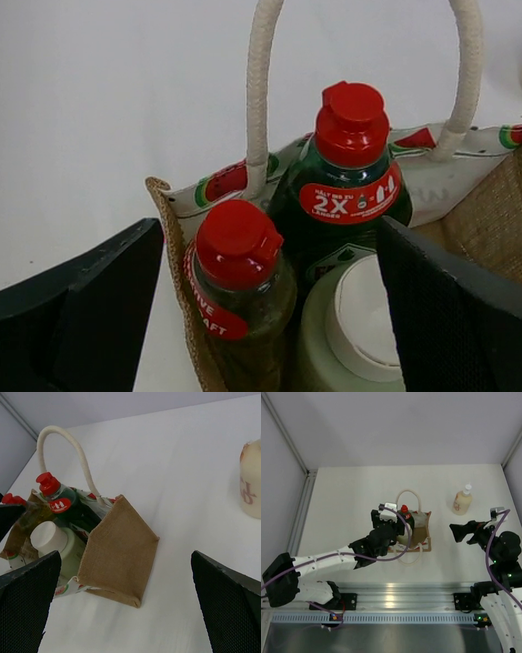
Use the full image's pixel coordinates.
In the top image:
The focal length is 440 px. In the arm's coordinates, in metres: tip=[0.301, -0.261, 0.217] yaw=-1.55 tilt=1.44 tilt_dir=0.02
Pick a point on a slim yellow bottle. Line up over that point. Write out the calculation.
Slim yellow bottle: pixel (233, 289)
Going straight down, the gripper lands at: (265, 228)
Error right in the picture ≈ -0.011 m
Error up in the picture ≈ -0.017 m
Picture right, in the arm's axes = (cos(yaw), sin(yaw)) = (cos(-1.55), sin(-1.55)) = (0.021, -1.000)
Picture up, in the arm's axes = (-sin(yaw), cos(yaw)) = (1.000, 0.021)
Move = error right × picture right + error up × picture up = -0.011 × (0.021, -1.000) + (-0.017) × (1.000, 0.021) = (-0.017, 0.011) m
Goal = tip + move = (0.301, -0.261) + (-0.017, 0.011) = (0.284, -0.250) m
Distance to move = √((-0.017)² + 0.011²) = 0.02025 m
Lined up already (within 0.02 m)? 0.02025 ≥ 0.02, so no
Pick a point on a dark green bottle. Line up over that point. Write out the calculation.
Dark green bottle: pixel (346, 183)
Going straight down, the gripper lands at: (265, 228)
Error right in the picture ≈ 0.034 m
Error up in the picture ≈ 0.031 m
Picture right, in the arm's axes = (cos(yaw), sin(yaw)) = (cos(-1.55), sin(-1.55)) = (0.021, -1.000)
Picture up, in the arm's axes = (-sin(yaw), cos(yaw)) = (1.000, 0.021)
Move = error right × picture right + error up × picture up = 0.034 × (0.021, -1.000) + 0.031 × (1.000, 0.021) = (0.032, -0.033) m
Goal = tip + move = (0.301, -0.261) + (0.032, -0.033) = (0.333, -0.294) m
Distance to move = √(0.032² + (-0.033)²) = 0.046 m
Lined up already (within 0.02 m)? 0.046 ≥ 0.02, so no
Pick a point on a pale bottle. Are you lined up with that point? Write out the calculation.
Pale bottle: pixel (352, 350)
Going straight down, the gripper lands at: (265, 228)
Error right in the picture ≈ 0.034 m
Error up in the picture ≈ -0.032 m
Picture right, in the arm's axes = (cos(yaw), sin(yaw)) = (cos(-1.55), sin(-1.55)) = (0.021, -1.000)
Picture up, in the arm's axes = (-sin(yaw), cos(yaw)) = (1.000, 0.021)
Move = error right × picture right + error up × picture up = 0.034 × (0.021, -1.000) + (-0.032) × (1.000, 0.021) = (-0.031, -0.035) m
Goal = tip + move = (0.301, -0.261) + (-0.031, -0.035) = (0.270, -0.296) m
Distance to move = √((-0.031)² + (-0.035)²) = 0.047 m
Lined up (within 0.02 m)? 0.047 ≥ 0.02, so no
